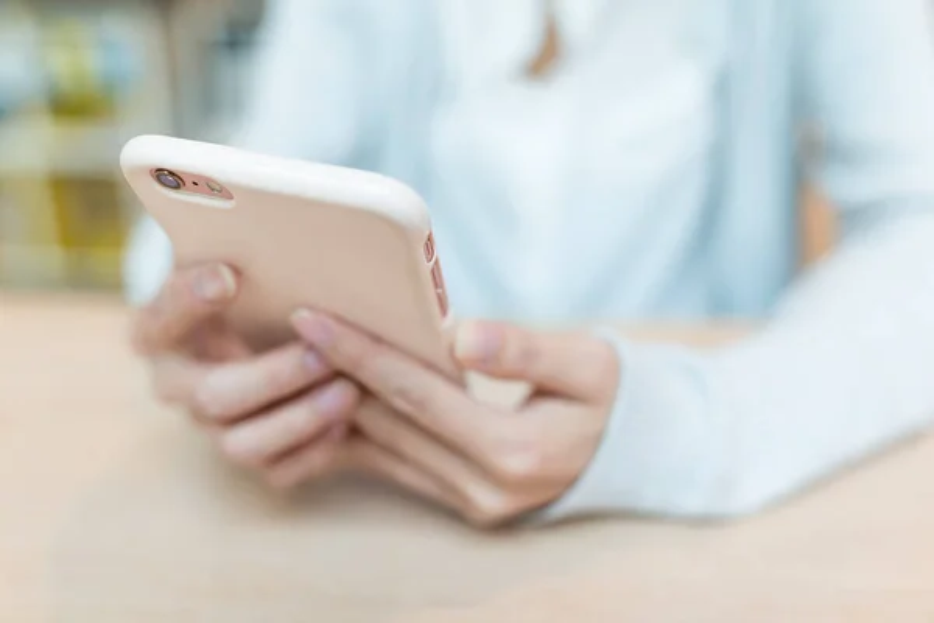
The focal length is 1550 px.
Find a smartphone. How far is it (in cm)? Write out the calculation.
Pixel: (301, 242)
Opposite edges: (120, 158), (450, 313)
Size in pixels = √((450 − 120)² + (313 − 158)²) = 365 px
Actual size ≈ 8.3 cm
Depth = focal length × actual size / size in pixels = 1550 × 8.3 / 365 = 35.2 cm
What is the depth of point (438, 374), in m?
0.38
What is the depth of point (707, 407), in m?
0.41
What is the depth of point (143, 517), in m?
0.41
